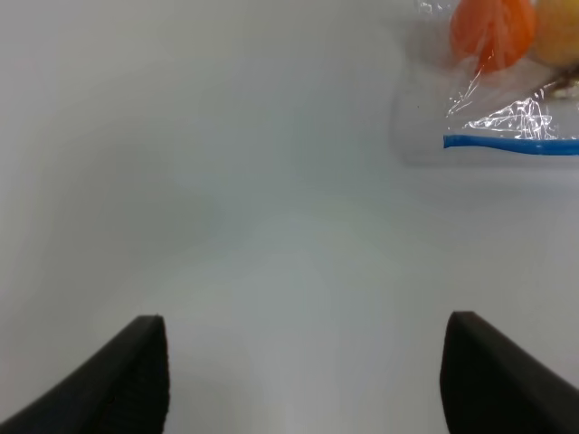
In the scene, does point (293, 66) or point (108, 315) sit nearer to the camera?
point (108, 315)

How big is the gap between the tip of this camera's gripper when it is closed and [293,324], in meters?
0.256

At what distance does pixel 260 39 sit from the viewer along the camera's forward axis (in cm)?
55.2

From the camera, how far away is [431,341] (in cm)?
37.3

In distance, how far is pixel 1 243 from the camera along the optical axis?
1.327 feet

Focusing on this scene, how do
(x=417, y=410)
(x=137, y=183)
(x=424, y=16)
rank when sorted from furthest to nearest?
(x=424, y=16), (x=137, y=183), (x=417, y=410)

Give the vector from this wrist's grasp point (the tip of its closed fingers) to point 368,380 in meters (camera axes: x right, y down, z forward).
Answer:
(0.044, 0.073, 0.232)

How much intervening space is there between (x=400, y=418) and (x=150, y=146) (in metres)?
0.290

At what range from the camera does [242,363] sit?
358 millimetres

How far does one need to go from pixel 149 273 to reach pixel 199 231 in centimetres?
4.9

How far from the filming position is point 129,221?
42.1 centimetres

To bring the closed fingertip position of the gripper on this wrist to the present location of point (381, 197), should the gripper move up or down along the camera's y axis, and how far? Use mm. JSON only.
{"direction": "up", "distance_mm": 49}

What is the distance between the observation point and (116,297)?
38.3 centimetres

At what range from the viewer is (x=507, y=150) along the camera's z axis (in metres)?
0.478

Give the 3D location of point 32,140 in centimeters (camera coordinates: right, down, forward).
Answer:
(-21.9, -6.7, 46.3)

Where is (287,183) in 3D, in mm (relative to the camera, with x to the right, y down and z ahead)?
(-6, -30, 449)

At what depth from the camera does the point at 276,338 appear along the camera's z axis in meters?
0.370

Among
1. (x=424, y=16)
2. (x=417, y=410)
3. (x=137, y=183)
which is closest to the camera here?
(x=417, y=410)

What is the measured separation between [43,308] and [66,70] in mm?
246

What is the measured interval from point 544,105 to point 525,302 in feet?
0.682

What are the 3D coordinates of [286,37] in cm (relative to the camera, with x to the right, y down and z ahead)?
(-0.8, -18.5, 55.6)

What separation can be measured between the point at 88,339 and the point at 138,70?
0.267 m

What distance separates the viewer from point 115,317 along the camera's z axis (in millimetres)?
374

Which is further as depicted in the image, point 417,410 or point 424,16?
point 424,16

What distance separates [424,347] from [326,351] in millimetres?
67

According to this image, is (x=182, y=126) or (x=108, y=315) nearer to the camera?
(x=108, y=315)

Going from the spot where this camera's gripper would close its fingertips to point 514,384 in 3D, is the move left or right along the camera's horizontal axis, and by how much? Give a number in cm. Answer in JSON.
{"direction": "right", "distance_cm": 3.2}
